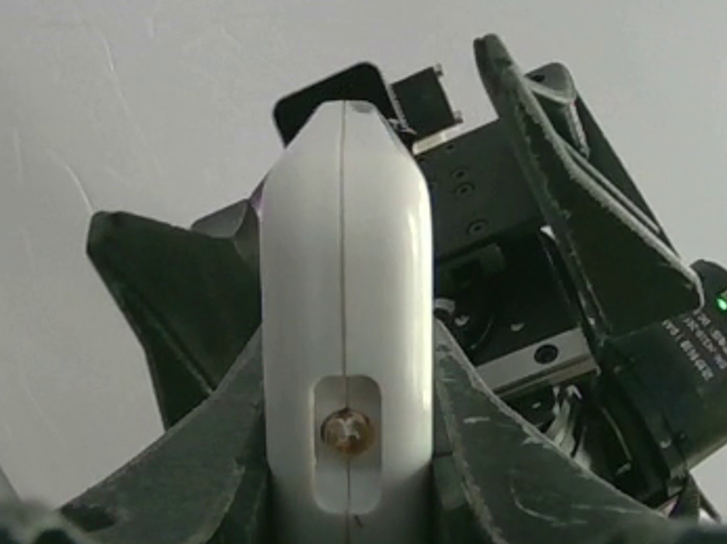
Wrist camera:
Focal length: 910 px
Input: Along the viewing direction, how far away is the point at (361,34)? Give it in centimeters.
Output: Approx. 79.6 cm.
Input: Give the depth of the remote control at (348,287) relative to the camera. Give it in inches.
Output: Approx. 3.4 in.
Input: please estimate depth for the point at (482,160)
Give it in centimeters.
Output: Approx. 26.8 cm.
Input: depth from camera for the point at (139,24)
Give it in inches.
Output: Approx. 30.6 in.
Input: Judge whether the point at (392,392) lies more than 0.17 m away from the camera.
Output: No.
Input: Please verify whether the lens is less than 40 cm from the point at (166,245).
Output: Yes.
